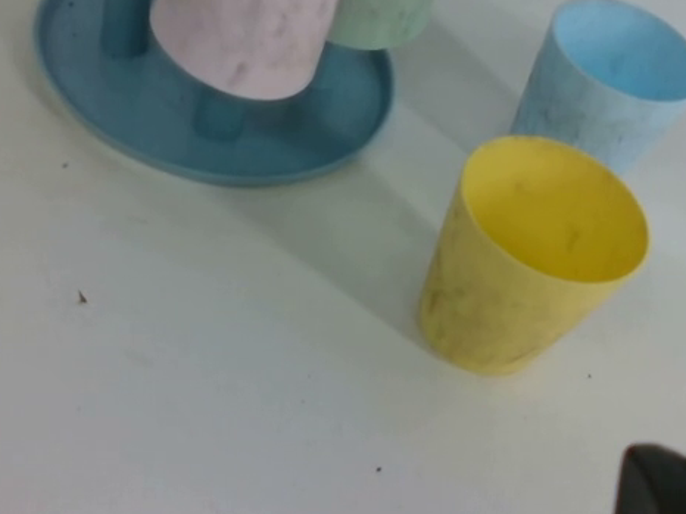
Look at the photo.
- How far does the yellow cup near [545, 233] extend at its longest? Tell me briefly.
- It's 10 centimeters long.
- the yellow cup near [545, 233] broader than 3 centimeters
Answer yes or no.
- Yes.
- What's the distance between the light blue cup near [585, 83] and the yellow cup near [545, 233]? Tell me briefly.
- My estimate is 7 centimeters.
